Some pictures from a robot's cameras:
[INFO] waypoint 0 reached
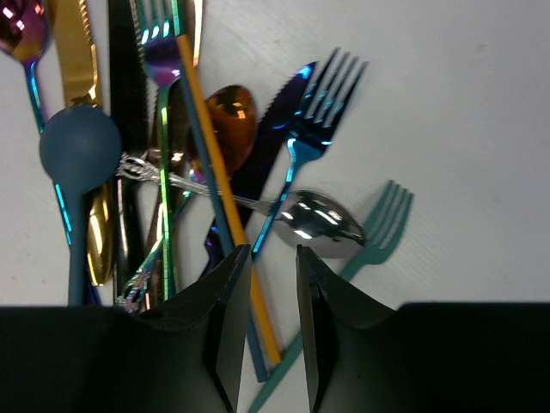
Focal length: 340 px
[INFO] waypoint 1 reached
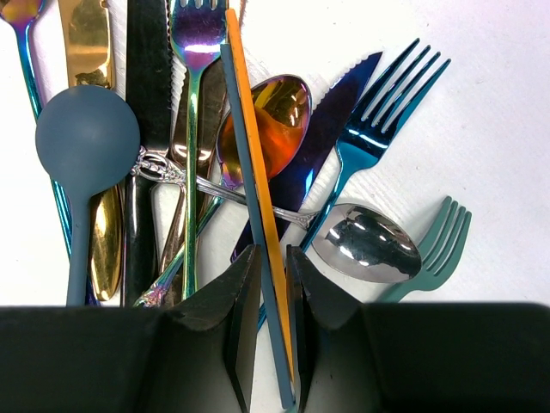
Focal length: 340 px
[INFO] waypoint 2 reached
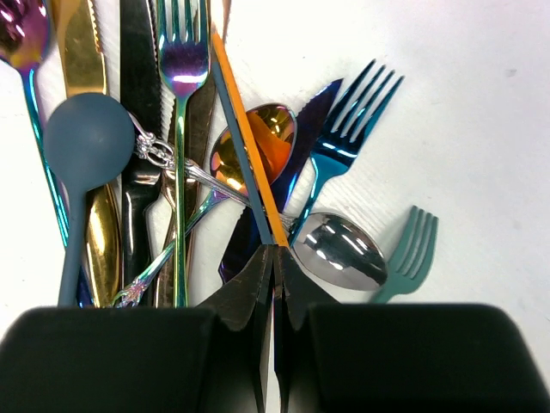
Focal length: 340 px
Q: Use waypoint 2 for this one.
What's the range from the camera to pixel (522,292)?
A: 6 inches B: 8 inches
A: B: 8 inches
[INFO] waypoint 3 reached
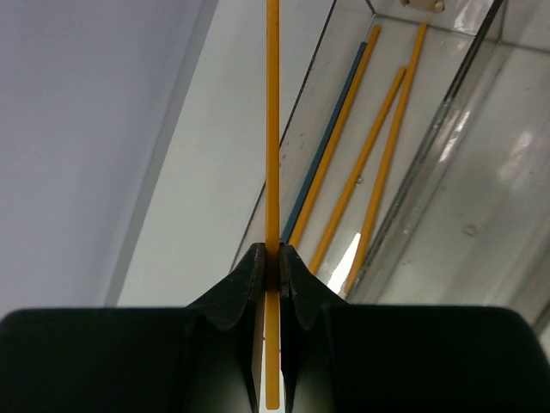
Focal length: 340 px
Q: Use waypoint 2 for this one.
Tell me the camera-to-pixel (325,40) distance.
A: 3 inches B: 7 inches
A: B: 7 inches
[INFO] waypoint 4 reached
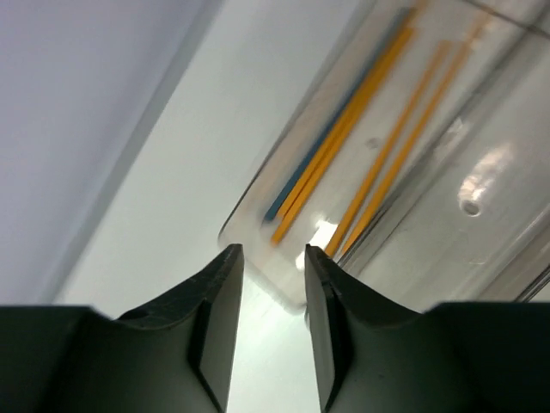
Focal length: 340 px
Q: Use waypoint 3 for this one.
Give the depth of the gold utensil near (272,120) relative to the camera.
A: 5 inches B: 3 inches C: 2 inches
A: A: 5 inches
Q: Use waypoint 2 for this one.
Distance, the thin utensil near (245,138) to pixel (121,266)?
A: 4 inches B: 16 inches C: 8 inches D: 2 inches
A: A: 4 inches
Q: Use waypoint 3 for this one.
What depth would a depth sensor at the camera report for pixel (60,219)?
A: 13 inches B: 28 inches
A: A: 13 inches
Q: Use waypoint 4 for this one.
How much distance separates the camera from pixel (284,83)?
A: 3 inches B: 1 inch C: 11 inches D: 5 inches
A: C: 11 inches
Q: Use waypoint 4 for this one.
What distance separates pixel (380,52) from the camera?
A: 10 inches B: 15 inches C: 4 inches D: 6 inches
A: A: 10 inches
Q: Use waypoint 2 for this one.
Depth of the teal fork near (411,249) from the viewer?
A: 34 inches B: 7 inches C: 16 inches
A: B: 7 inches
